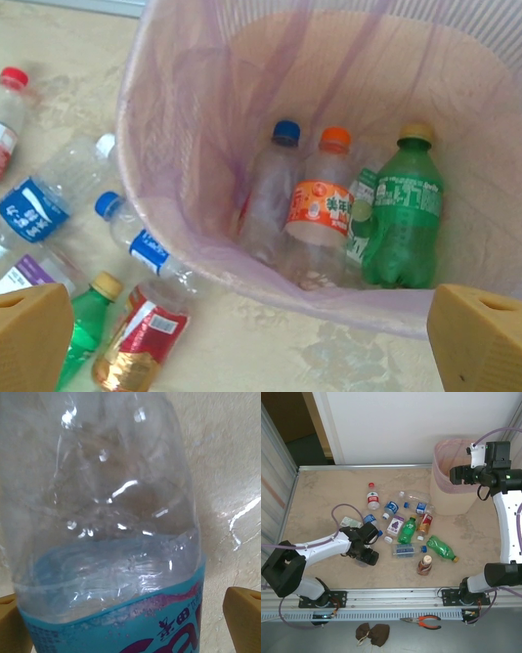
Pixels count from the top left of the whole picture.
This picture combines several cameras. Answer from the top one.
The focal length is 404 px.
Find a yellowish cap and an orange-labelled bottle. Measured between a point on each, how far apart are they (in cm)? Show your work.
Yellowish cap: at (417, 132), depth ~ 39.4 cm
Orange-labelled bottle: at (322, 202), depth ~ 36.3 cm
Gap across the image ~ 11.8 cm
Depth gap = 39.4 - 36.3 = 3.1 cm
Total distance = sqrt(gap across the image**2 + depth gap**2) = sqrt(11.8**2 + 3.1**2) = 12.2 cm
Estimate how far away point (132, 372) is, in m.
0.358
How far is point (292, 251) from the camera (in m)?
0.383
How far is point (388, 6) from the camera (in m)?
0.300
